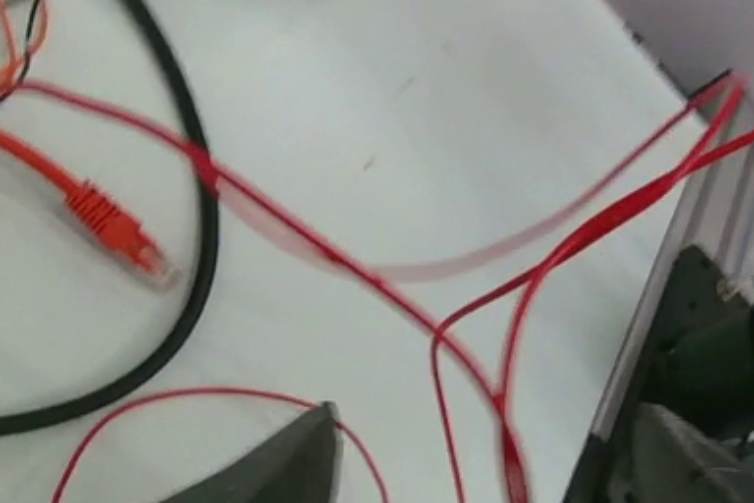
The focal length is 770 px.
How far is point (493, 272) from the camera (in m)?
0.374
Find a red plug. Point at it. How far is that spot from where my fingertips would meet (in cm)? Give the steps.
Where the fingertips would meet: pixel (482, 425), depth ≈ 14.9 cm
Red plug: pixel (89, 205), depth ≈ 25.0 cm
Forward = object depth - fingertip depth = 25.0 - 14.9 = 10.1 cm
Right of the fingertips ≈ -13.0 cm
Down from the fingertips ≈ -6.0 cm
Total distance = √(forward² + right² + down²) = √(10.1² + (-13.0)² + (-6.0)²) = 17.5 cm
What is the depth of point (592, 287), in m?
0.417
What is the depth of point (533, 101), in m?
0.442
